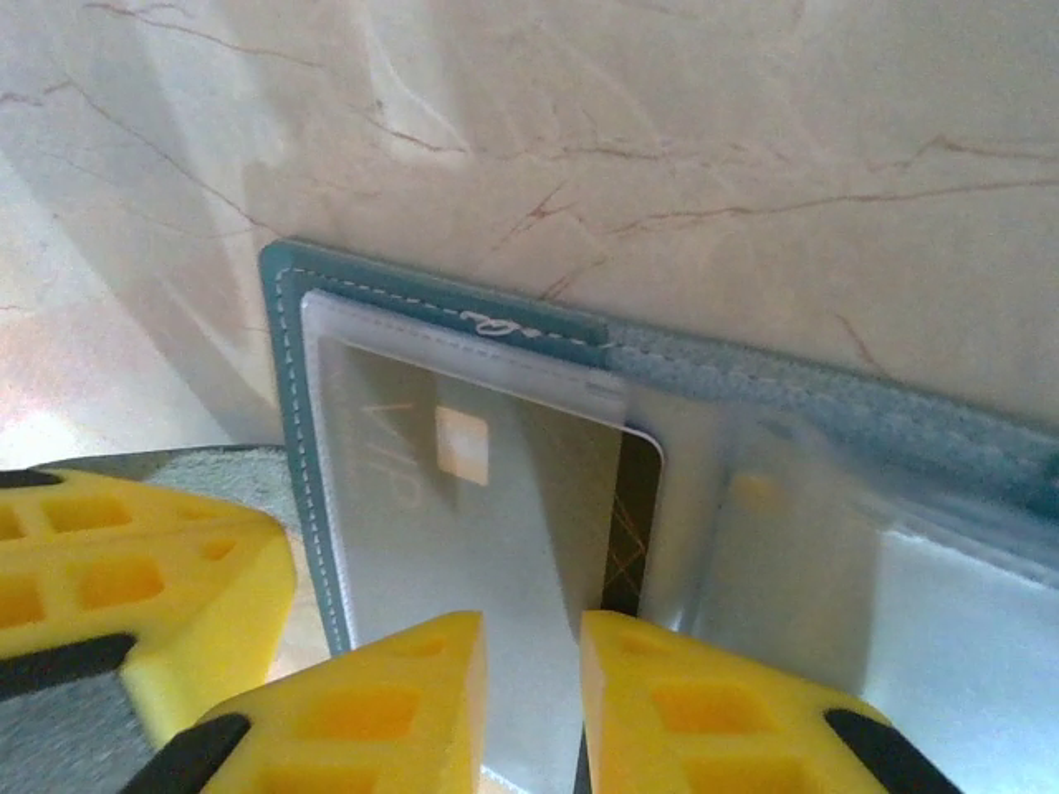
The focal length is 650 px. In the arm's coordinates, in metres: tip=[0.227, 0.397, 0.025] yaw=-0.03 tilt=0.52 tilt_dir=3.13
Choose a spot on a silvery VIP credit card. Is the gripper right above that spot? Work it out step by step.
Silvery VIP credit card: at (513, 497)
Where the gripper would land: (554, 613)
Offset right in the picture ≈ -0.007 m
Offset up in the picture ≈ 0.019 m
Picture right, in the arm's axes = (cos(yaw), sin(yaw)) = (cos(-0.03), sin(-0.03)) = (1.000, -0.030)
Picture up, in the arm's axes = (-sin(yaw), cos(yaw)) = (0.030, 1.000)
Move = offset right · picture right + offset up · picture up = -0.007 · (1.000, -0.030) + 0.019 · (0.030, 1.000) = (-0.006, 0.019) m
Target = tip + move = (0.227, 0.397) + (-0.006, 0.019) = (0.221, 0.416) m
Length of the move = √((-0.006)² + 0.019²) = 0.01992 m
Lined up (within 0.02 m)? 0.01992 < 0.02, so yes
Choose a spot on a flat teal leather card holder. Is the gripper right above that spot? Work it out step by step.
Flat teal leather card holder: at (434, 315)
Where the gripper would land: (554, 613)
Offset right in the picture ≈ -0.019 m
Offset up in the picture ≈ 0.043 m
Picture right, in the arm's axes = (cos(yaw), sin(yaw)) = (cos(-0.03), sin(-0.03)) = (1.000, -0.030)
Picture up, in the arm's axes = (-sin(yaw), cos(yaw)) = (0.030, 1.000)
Move = offset right · picture right + offset up · picture up = -0.019 · (1.000, -0.030) + 0.043 · (0.030, 1.000) = (-0.018, 0.044) m
Target = tip + move = (0.227, 0.397) + (-0.018, 0.044) = (0.209, 0.441) m
Length of the move = √((-0.018)² + 0.044²) = 0.048 m
Lined up (within 0.02 m)? 0.048 ≥ 0.02, so no
